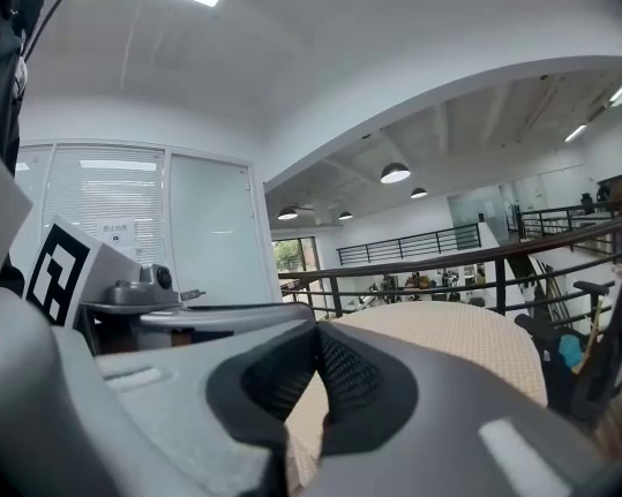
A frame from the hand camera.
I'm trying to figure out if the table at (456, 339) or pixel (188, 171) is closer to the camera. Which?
the table at (456, 339)
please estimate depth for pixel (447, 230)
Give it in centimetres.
577.8 centimetres
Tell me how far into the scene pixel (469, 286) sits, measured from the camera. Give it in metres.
0.936 metres
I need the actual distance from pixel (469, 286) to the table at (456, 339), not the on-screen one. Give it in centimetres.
65.9 centimetres
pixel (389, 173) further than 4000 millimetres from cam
no
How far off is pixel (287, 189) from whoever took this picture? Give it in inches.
231.2 inches
